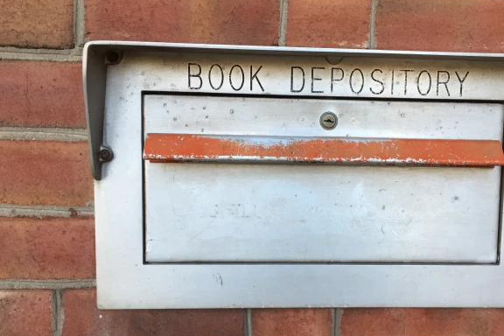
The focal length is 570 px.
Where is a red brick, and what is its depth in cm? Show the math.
Location: (181, 12)
Opposite edges: (85, 9), (277, 17)
Apparent size = √((277 - 85)² + (17 - 9)²) = 192 px
Real size ≈ 20.4 cm
Depth = focal length × real size / apparent size = 570 × 20.4 / 192 = 60.6 cm
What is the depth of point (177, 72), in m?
0.60
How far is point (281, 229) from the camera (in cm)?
62.6
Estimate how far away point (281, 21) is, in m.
0.62
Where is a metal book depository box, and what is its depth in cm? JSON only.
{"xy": [321, 174], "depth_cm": 62.1}
